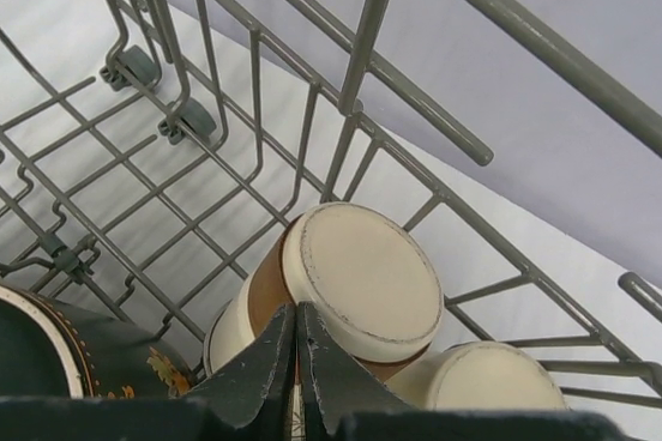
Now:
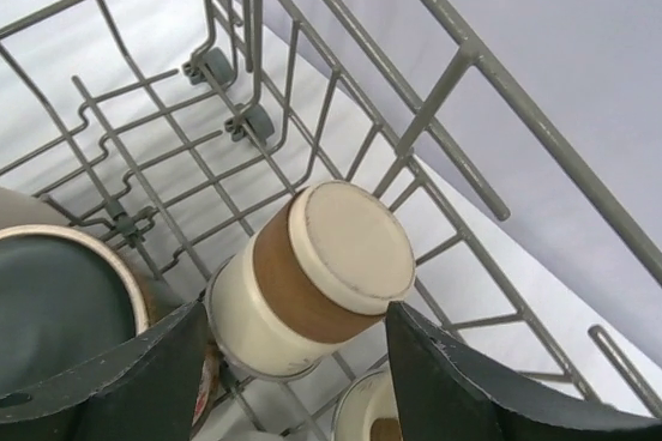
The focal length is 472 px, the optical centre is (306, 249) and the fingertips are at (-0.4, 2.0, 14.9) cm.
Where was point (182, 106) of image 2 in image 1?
[107, 115]
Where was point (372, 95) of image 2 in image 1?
[306, 54]
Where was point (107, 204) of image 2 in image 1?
[42, 241]
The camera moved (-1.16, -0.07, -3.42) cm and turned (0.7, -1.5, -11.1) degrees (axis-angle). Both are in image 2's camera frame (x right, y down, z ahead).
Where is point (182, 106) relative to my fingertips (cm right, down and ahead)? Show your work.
Same point in image 1: (107, 115)
Lens distortion: small
Corrected for the turn = (107, 115) rotated by (-0.7, 1.5, 11.1) degrees = (150, 88)
Disparity in x = 150 - 182 = -32 px
Pixels from centre = 150 - 306 = -156 px
Depth = (focal length · move right - pixels from centre · move ahead) / disparity = (472 · (-1.16) - (-156) · (-3.42)) / (-32) = (-547.52 - 533.52) / (-32) = -1081.04 / (-32) = 33.8 cm
Right of the camera ≈ -8.9 cm
Down from the camera ≈ -10.4 cm
Offset = (right, down, depth) - fingertips = (-8.9, -10.4, 33.8) - (-0.4, 2.0, 14.9) = (-8.5, -12.4, 18.9) cm
Between the fingers? no
